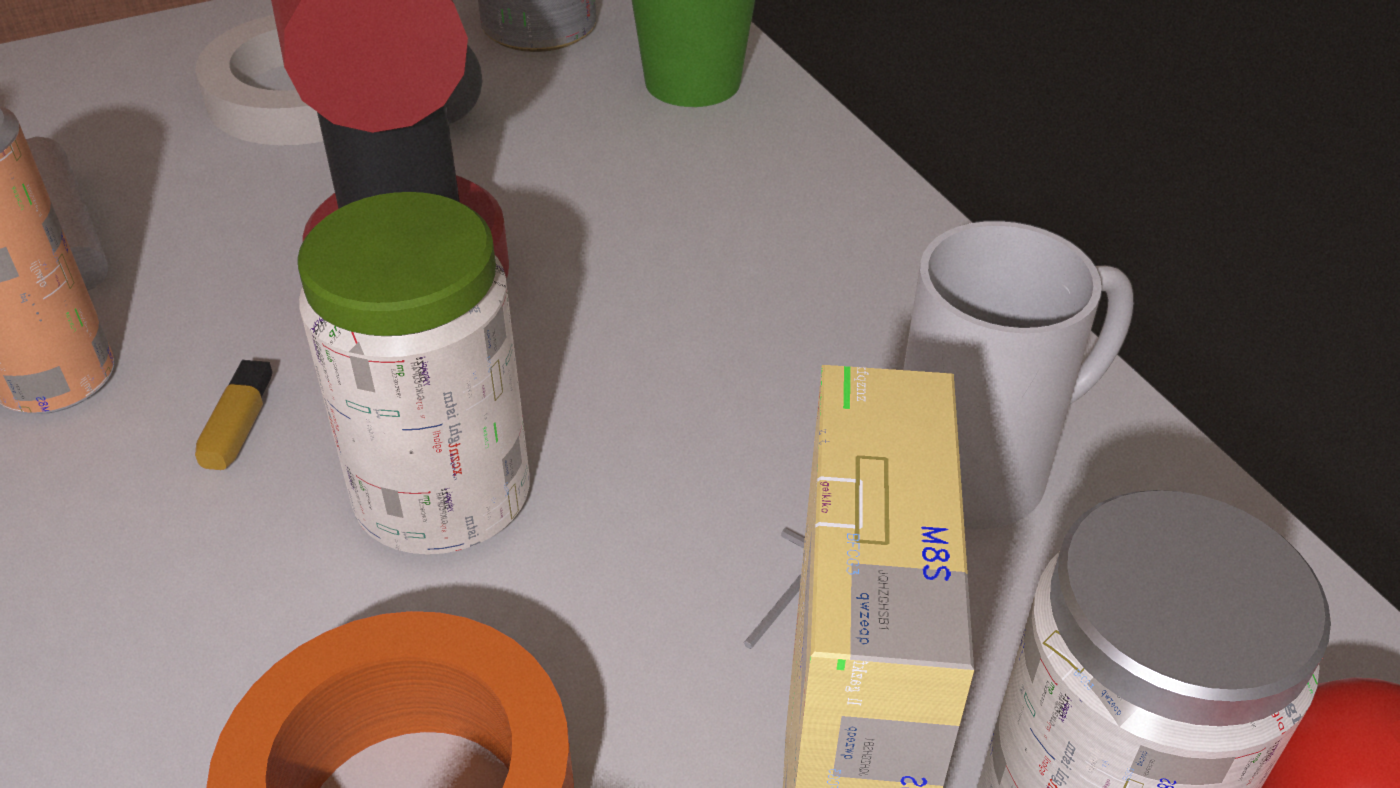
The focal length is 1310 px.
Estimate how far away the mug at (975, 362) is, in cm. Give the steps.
Actual size ≈ 6.9 cm
Opposite edges: (910, 329), (1067, 410)
Size in pixels = √((1067 - 910)² + (410 - 329)²) = 177 px
Depth = focal length · actual size / size in pixels = 1310 · 6.9 / 177 = 51.1 cm
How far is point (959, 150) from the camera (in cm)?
244.1
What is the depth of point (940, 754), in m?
0.302
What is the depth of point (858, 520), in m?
0.307
